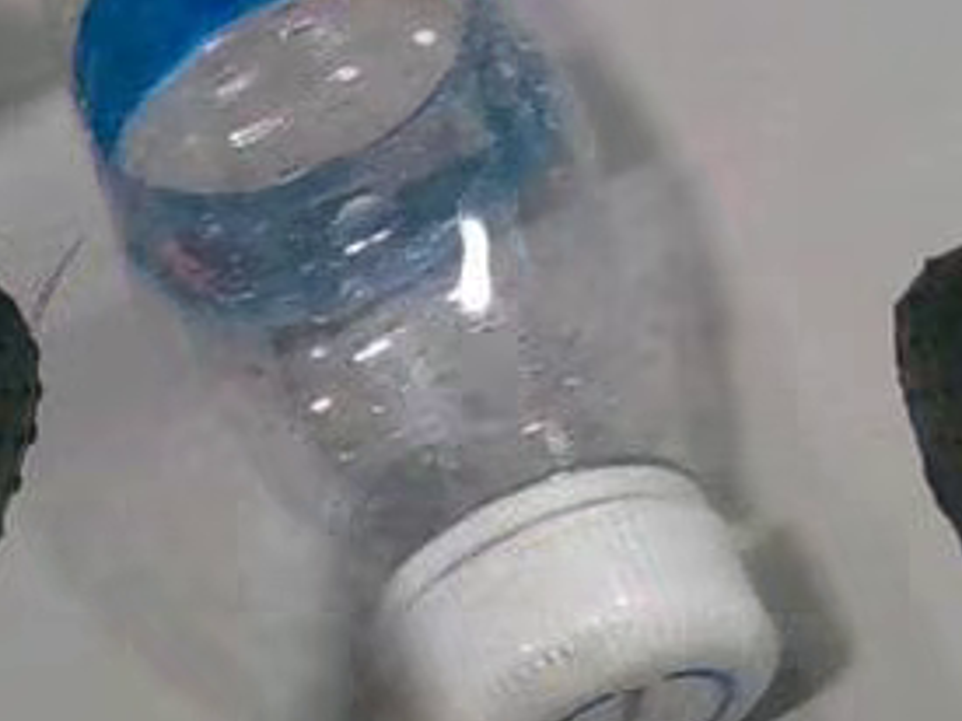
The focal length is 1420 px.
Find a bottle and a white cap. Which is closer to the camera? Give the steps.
Bottle: pixel (344, 166), depth: about 14.2 cm
White cap: pixel (578, 638), depth: about 10.8 cm
Depths: 10.8 < 14.2
Closer to the camera: white cap
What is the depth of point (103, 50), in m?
0.16
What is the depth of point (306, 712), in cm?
14.3
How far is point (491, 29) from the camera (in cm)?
15.0
